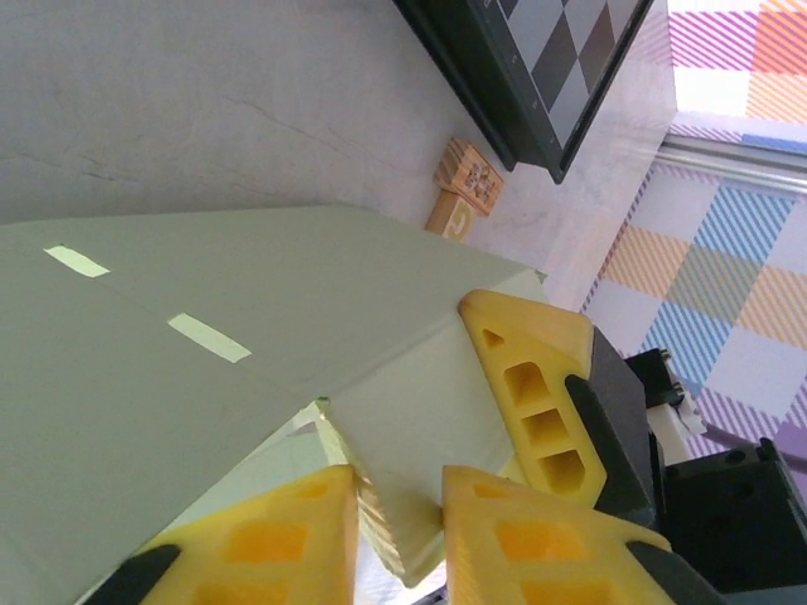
| planar end effector move to the small wooden block at pixel x=463, y=173 | Right 4.1 cm, then up 1.1 cm. |
| axial distance tip to the small wooden block at pixel x=463, y=173 | 24.2 cm. |
